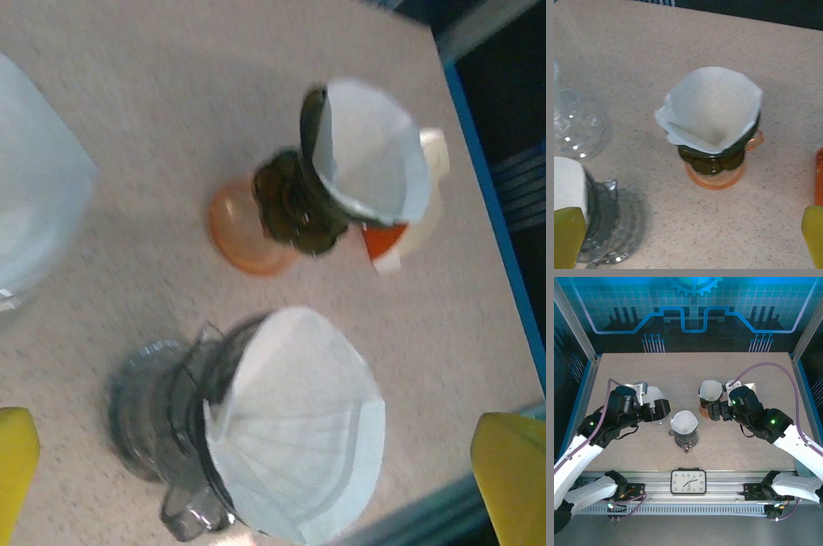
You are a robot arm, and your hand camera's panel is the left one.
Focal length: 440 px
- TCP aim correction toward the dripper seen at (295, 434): right 2.3 cm, down 11.2 cm
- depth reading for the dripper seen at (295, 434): 23.6 cm
